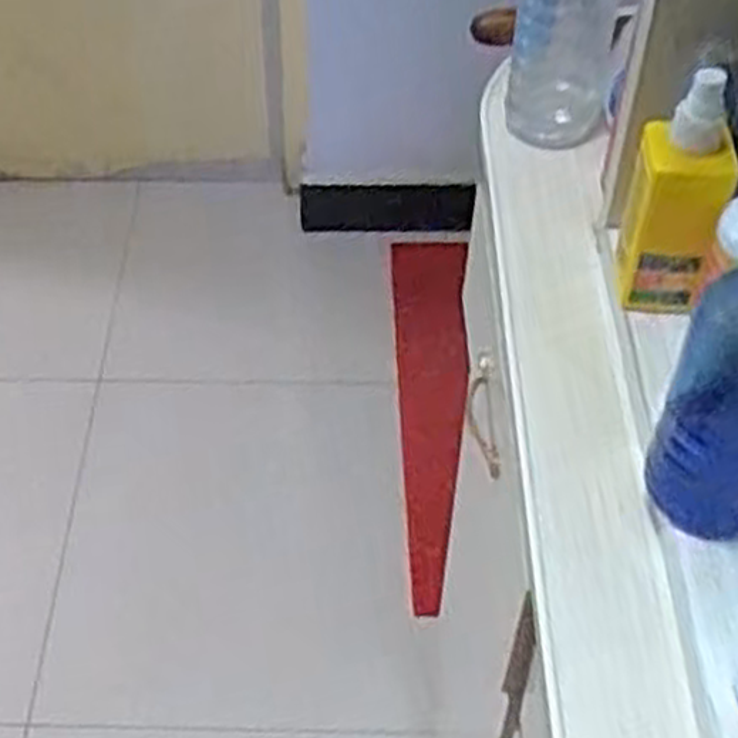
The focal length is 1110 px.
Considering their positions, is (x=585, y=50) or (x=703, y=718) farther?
(x=585, y=50)

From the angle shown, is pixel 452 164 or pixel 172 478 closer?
pixel 172 478

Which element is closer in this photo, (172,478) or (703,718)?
(703,718)

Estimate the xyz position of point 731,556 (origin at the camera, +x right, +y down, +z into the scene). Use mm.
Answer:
(178, 92, 558)

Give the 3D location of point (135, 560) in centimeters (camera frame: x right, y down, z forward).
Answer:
(-34.7, 28.5, 163.5)

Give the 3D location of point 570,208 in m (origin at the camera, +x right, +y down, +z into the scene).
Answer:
(0.142, -0.114, 0.789)

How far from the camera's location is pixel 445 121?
6.026 feet

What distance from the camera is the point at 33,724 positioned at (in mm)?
1432

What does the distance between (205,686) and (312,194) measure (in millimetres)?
973

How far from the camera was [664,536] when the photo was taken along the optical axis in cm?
58.4

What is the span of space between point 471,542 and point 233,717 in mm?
401

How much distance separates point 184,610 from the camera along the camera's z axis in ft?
5.195

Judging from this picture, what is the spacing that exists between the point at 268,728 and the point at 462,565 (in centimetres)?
34.4

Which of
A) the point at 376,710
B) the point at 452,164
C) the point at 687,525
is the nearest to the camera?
the point at 687,525

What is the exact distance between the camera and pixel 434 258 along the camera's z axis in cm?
210.7

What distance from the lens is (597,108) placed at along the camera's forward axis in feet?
2.622

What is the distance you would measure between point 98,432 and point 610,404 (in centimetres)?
123.0

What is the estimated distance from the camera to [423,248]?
2.095 metres

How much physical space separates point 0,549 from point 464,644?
0.711 meters

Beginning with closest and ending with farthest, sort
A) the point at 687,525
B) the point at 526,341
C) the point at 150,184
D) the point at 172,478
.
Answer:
the point at 687,525 < the point at 526,341 < the point at 172,478 < the point at 150,184

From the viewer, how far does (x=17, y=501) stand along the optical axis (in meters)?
1.719

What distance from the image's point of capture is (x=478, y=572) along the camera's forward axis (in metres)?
1.543

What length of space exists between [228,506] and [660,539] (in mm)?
1206
